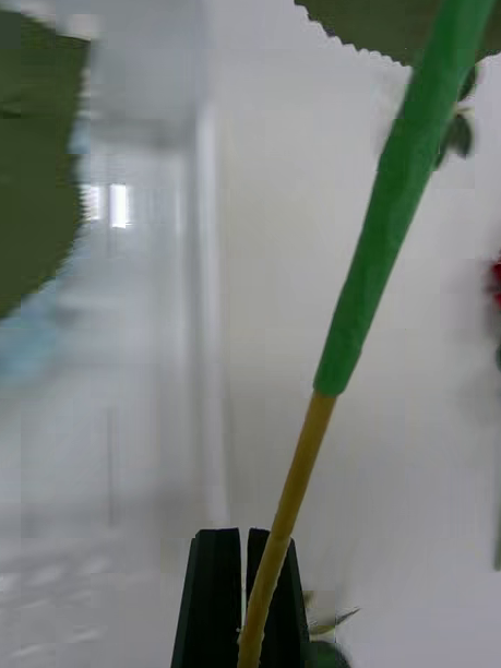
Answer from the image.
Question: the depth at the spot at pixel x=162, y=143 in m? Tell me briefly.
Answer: That's 0.328 meters.

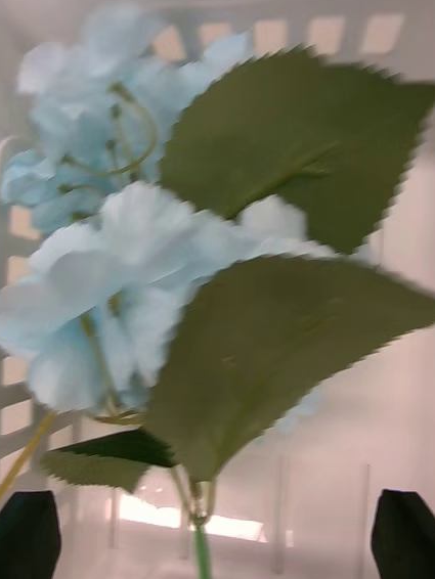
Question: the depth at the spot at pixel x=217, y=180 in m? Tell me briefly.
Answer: That's 0.172 meters.

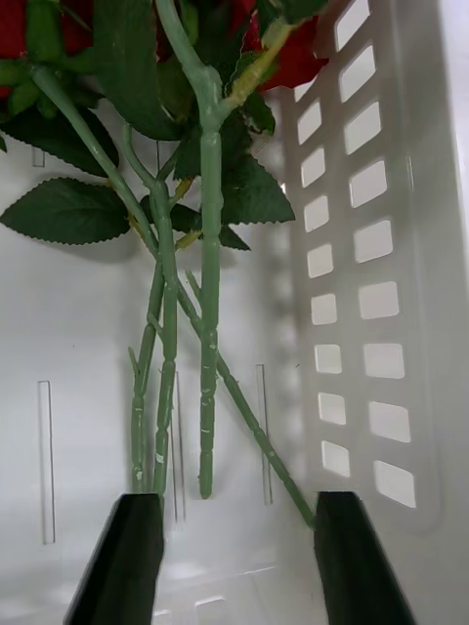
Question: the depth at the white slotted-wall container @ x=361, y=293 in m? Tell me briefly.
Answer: That's 0.168 meters.

